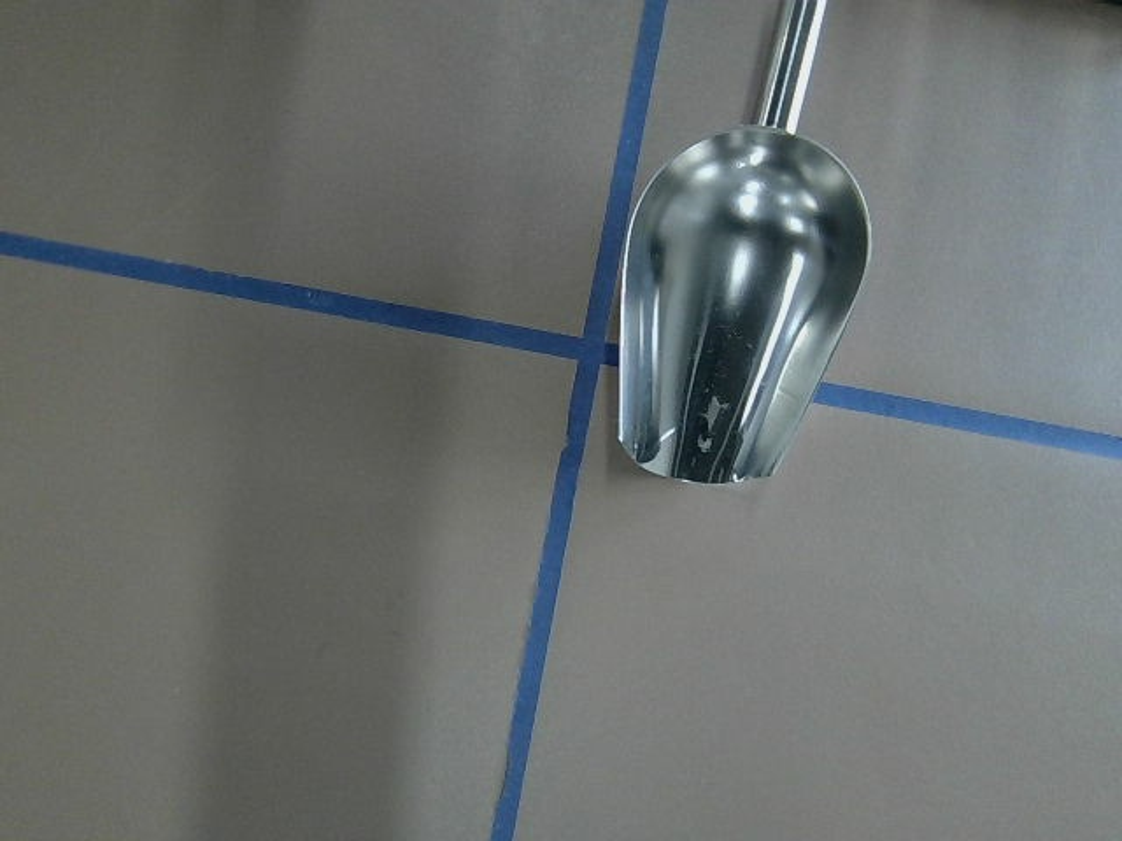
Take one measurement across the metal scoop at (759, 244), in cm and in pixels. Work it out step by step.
Actual size ≈ 9.4 cm
Endpoints: (639, 199), (860, 283)
Size in pixels = √((860 - 639)² + (283 - 199)²) = 236 px
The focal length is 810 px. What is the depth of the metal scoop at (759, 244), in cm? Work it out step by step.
Distance from the camera = focal length · actual size / size in pixels = 810 · 9.4 / 236 = 32.3 cm
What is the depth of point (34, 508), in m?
0.349
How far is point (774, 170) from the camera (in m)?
0.315
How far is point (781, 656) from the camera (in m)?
0.362
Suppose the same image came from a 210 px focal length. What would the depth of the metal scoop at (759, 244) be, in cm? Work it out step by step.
Distance from the camera = focal length · actual size / size in pixels = 210 · 9.4 / 236 = 8.4 cm
